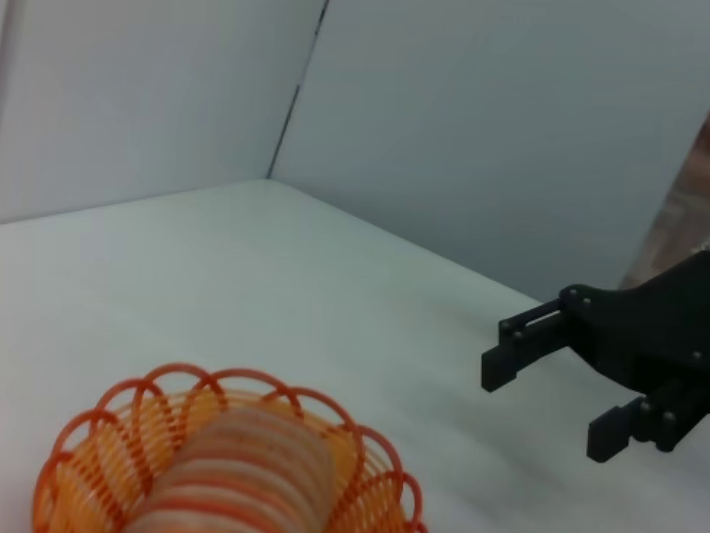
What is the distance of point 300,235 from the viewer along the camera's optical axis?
773 millimetres

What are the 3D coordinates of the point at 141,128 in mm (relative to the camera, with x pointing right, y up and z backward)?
(-159, 103, -655)

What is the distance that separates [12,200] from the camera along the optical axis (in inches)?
22.20

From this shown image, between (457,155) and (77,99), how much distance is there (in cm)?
38.8

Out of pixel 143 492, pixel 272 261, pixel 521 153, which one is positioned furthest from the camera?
pixel 521 153

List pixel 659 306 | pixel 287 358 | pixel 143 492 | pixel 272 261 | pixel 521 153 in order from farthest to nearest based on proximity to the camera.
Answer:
pixel 521 153
pixel 272 261
pixel 287 358
pixel 659 306
pixel 143 492

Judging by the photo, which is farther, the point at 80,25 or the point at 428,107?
the point at 428,107

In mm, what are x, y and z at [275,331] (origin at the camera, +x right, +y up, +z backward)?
(-51, -42, -565)

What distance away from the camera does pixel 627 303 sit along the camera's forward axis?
426 millimetres

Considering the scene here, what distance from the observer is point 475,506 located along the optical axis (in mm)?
452

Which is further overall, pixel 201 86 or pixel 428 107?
pixel 428 107

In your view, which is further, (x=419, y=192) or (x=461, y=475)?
(x=419, y=192)

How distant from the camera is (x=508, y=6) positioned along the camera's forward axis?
801 mm

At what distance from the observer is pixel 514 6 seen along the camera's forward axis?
80.0 centimetres

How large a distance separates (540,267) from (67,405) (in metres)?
0.546

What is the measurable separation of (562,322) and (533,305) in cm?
39.1

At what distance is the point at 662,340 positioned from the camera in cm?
40.4

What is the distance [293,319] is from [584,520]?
0.726 ft

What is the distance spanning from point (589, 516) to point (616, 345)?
12.5cm

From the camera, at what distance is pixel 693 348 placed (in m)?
0.398

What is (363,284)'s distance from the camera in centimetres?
70.7

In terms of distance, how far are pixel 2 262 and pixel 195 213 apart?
0.742 ft

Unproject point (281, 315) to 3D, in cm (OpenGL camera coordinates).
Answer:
(-4.9, -3.3, -59.3)
